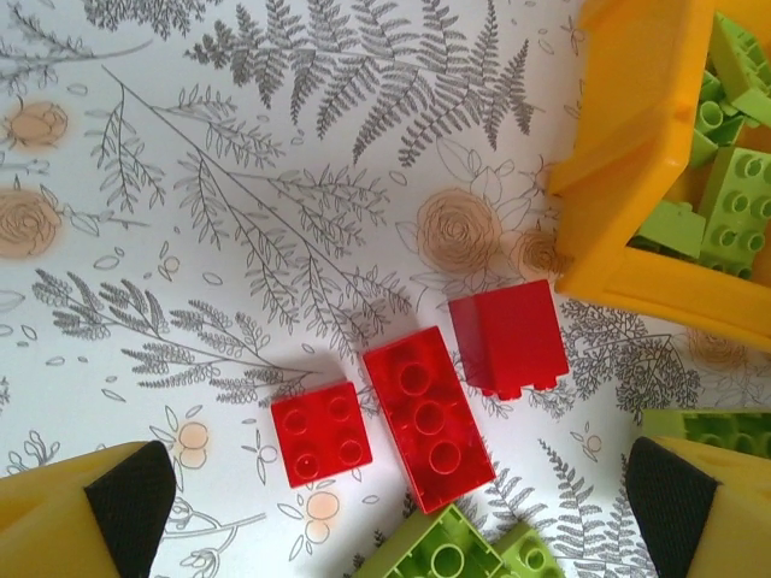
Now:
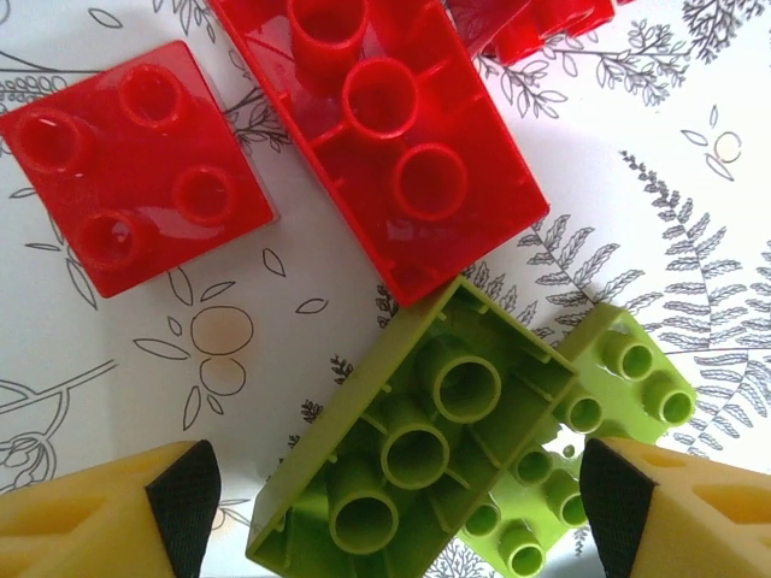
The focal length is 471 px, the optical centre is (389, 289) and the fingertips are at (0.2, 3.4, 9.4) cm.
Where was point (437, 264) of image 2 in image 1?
[442, 495]
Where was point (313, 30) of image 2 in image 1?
[406, 385]
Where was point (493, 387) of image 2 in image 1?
[460, 562]
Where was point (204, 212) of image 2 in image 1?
[347, 458]
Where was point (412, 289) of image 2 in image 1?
[429, 507]
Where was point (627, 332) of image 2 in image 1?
[533, 541]
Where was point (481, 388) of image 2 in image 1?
[454, 561]
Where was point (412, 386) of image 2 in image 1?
[417, 554]
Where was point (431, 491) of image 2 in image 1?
out of view
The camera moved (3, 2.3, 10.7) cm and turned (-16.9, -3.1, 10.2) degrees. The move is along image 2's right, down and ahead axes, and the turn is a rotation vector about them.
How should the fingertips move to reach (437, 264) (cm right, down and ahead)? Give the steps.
Match in image 1: (442, 495)
Lens distortion: small
With the camera's turn undone = (442, 495) rotated by (16.9, 3.1, -10.2) degrees = (485, 333)
Parallax in y = 333 - 264 = 69 px
Pixels from centre = 333 - 289 = 44 px
Depth = (focal length × move down - pixels from centre × move ahead) / parallax = (471 × 2.3 - 44 × 10.7) / 69 = (1083.3 - 470.8) / 69 = 612.5 / 69 = 8.9 cm
Right of the camera = (x - centre x) × depth / focal length = (437 - 389) × 8.9 / 471 = 0.9 cm
Down from the camera = (y - centre y) × depth / focal length = (264 - 289) × 8.9 / 471 = -0.5 cm
Offset = (right, down, depth) - fingertips = (0.9, -0.5, 8.9) - (0.2, 3.4, 9.4) = (0.7, -3.9, -0.5) cm
Between the fingers? no
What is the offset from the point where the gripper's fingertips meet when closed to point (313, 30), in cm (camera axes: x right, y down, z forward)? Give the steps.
Match in image 1: (406, 385)
Lens distortion: small
With the camera's turn undone = (406, 385) rotated by (16.9, 3.1, -10.2) degrees = (435, 239)
Parallax in y = 239 - 30 = 209 px
Pixels from centre = 239 - 289 = -50 px
Depth = (focal length × move down - pixels from centre × move ahead) / parallax = (471 × 2.3 - (-50) × 10.7) / 209 = (1083.3 - (-535)) / 209 = 1618.3 / 209 = 7.7 cm
Right of the camera = (x - centre x) × depth / focal length = (313 - 389) × 7.7 / 471 = -1.2 cm
Down from the camera = (y - centre y) × depth / focal length = (30 - 289) × 7.7 / 471 = -4.2 cm
Offset = (right, down, depth) - fingertips = (-1.2, -4.2, 7.7) - (0.2, 3.4, 9.4) = (-1.4, -7.6, -1.7) cm
Between the fingers? no
